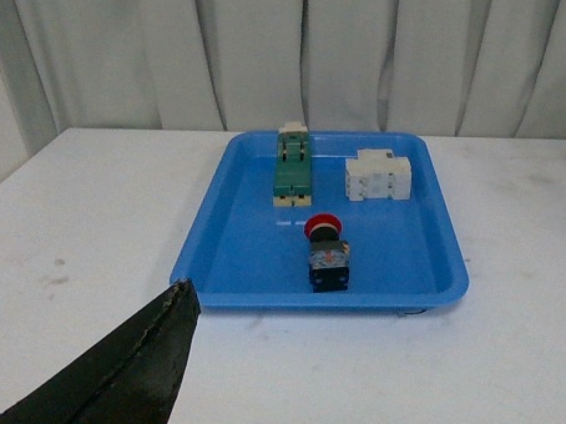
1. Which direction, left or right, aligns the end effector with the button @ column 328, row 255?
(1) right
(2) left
2
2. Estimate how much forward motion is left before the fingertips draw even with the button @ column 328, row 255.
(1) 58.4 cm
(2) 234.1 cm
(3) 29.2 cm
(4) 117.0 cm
3
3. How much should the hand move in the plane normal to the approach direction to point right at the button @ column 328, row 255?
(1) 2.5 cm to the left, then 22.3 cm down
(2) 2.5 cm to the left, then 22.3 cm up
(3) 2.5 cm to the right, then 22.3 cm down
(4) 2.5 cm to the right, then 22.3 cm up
1
